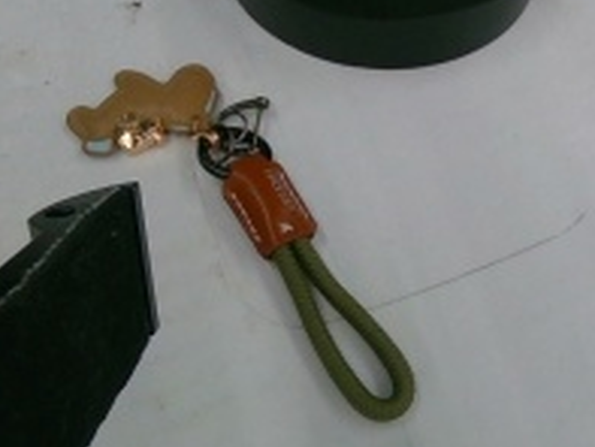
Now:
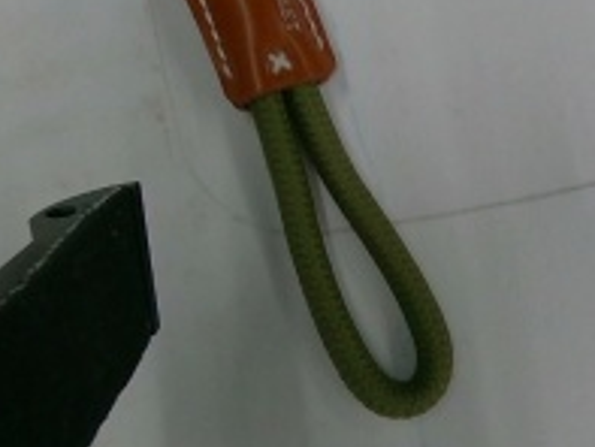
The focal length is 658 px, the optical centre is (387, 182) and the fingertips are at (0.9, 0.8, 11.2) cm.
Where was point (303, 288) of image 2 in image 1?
[317, 352]
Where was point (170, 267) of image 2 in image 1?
[234, 355]
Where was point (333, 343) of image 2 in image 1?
[339, 380]
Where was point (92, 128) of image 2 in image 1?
[182, 286]
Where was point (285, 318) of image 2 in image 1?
[309, 377]
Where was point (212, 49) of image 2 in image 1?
[247, 229]
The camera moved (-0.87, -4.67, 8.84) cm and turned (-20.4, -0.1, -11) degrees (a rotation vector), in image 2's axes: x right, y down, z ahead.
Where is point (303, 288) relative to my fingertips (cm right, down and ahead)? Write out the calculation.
Match in image 1: (317, 352)
Lens distortion: small
With the camera's turn undone = (317, 352) rotated by (20.4, 0.1, 11) degrees = (312, 99)
Disparity in y = 99 − 288 = -189 px
Pixels from centre = 99 − 182 = -83 px
Depth = (focal length × move down − pixels from centre × move ahead) ÷ disparity = (658 × (-4.67) − (-83) × 8.84) ÷ (-189) = (-3072.86 − (-733.72)) ÷ (-189) = -2339.14 ÷ (-189) = 12.4 cm
Right of the camera = (x − centre x) × depth ÷ focal length = (303 − 387) × 12.4 ÷ 658 = -1.6 cm
Down from the camera = (y − centre y) × depth ÷ focal length = (288 − 182) × 12.4 ÷ 658 = 2.0 cm
From the fingertips = (right, down, depth) − fingertips = (-1.6, 2.0, 12.4) − (0.9, 0.8, 11.2) = (-2.5, 1.2, 1.2) cm
Would the fingertips close on that exact spot? maybe
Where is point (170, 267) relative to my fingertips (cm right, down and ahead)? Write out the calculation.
Match in image 1: (234, 355)
Lens distortion: small
With the camera's turn undone = (234, 355) rotated by (20.4, 0.1, 11) degrees = (231, 87)
Disparity in y = 87 − 267 = -180 px
Pixels from centre = 87 − 182 = -95 px
Depth = (focal length × move down − pixels from centre × move ahead) ÷ disparity = (658 × (-4.67) − (-95) × 8.84) ÷ (-180) = (-3072.86 − (-839.8)) ÷ (-180) = -2233.06 ÷ (-180) = 12.4 cm
Right of the camera = (x − centre x) × depth ÷ focal length = (170 − 387) × 12.4 ÷ 658 = -4.1 cm
Down from the camera = (y − centre y) × depth ÷ focal length = (267 − 182) × 12.4 ÷ 658 = 1.6 cm
From the fingertips = (right, down, depth) − fingertips = (-4.1, 1.6, 12.4) − (0.9, 0.8, 11.2) = (-5.0, 0.8, 1.2) cm
Would the fingertips close on that exact spot? no
